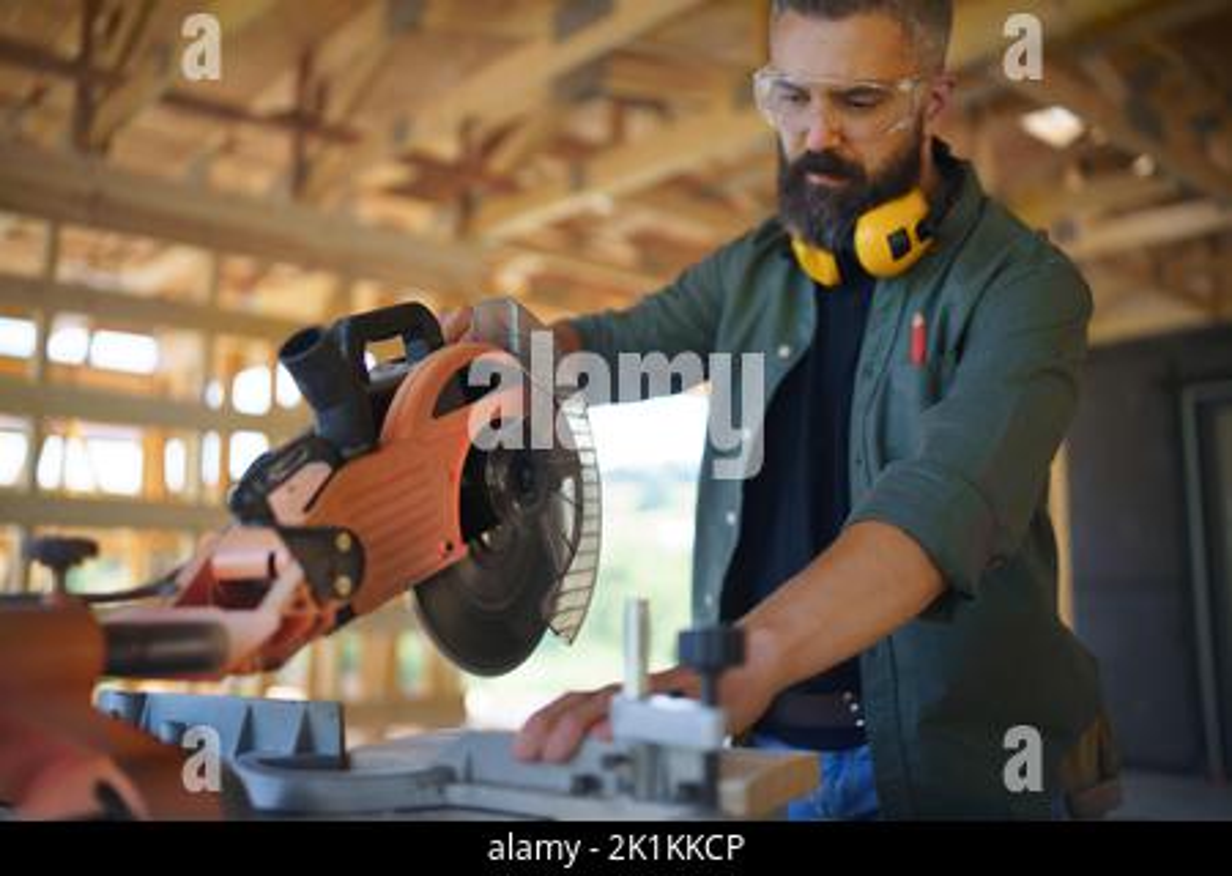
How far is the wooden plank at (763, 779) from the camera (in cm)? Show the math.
Edge pixels: (719, 782), (819, 782)
True size: about 7.5 cm
Size in pixels = 819 - 719 = 100 px
Focal length: about 1130 px
Distance = focal length * true size / size in pixels = 1130 * 7.5 / 100 = 84.8 cm
